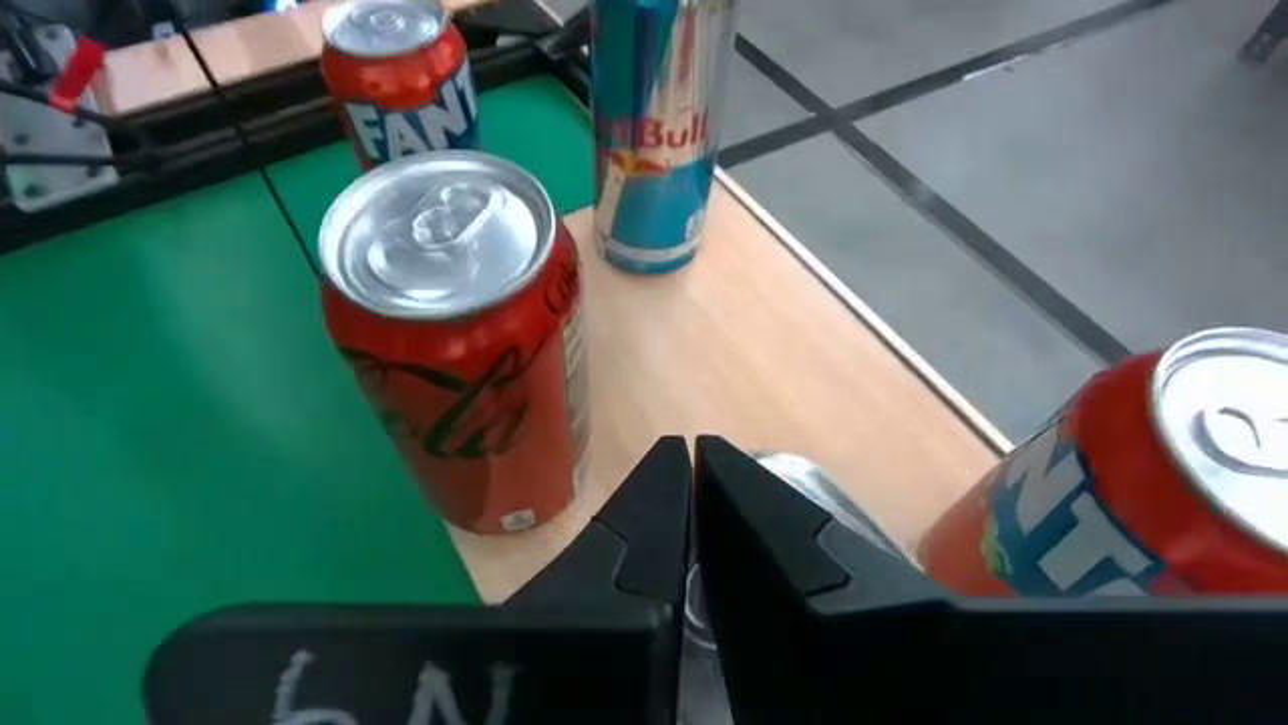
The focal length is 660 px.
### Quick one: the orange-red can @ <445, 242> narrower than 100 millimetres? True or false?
true

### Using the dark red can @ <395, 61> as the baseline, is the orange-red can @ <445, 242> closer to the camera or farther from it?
closer

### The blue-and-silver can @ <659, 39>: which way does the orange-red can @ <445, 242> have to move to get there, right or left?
right

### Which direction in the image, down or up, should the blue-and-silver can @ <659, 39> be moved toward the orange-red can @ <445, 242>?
down

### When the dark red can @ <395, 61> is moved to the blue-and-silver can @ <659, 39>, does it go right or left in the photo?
right

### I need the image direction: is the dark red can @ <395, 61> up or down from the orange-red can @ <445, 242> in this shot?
up

